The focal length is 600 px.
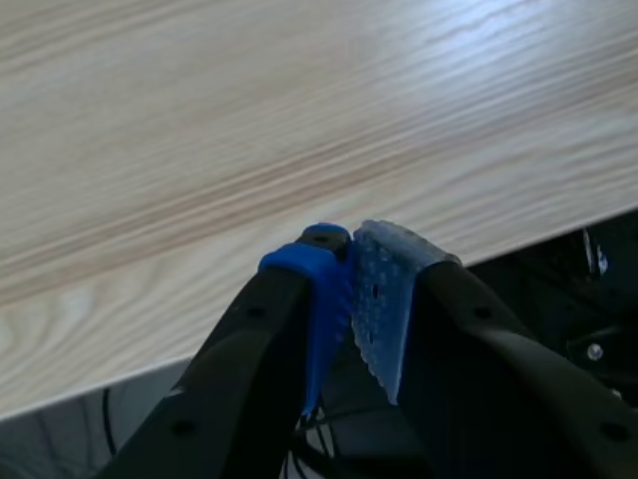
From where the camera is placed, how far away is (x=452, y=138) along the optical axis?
201mm

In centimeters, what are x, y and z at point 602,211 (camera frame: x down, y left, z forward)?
(-0.9, -9.1, 19.3)

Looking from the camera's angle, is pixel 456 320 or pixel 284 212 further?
pixel 284 212

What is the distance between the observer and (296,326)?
0.315 feet

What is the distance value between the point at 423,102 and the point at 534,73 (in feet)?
0.126

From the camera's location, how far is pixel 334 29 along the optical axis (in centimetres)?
21.0

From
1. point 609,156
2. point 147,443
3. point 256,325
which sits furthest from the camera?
point 609,156

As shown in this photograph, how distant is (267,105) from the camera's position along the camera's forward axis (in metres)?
0.208

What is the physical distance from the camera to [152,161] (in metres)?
0.209

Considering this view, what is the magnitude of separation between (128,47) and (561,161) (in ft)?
0.520

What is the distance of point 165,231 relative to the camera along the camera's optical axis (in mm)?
205

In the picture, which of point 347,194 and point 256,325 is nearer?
point 256,325

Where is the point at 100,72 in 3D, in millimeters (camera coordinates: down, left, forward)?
(-62, 81, 217)

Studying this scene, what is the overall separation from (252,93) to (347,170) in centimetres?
4.4

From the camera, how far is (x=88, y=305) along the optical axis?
204mm

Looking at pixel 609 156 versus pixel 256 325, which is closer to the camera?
pixel 256 325

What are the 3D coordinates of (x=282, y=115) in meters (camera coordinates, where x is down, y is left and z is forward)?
(-0.043, 0.013, 0.207)

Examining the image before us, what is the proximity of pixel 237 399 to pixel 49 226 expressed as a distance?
0.164m

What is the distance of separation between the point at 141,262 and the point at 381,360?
116mm

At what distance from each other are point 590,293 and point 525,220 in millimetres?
231

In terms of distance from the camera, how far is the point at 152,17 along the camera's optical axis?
21.8cm

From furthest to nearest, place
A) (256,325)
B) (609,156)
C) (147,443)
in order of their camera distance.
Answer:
(609,156) → (256,325) → (147,443)

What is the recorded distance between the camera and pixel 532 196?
0.195m
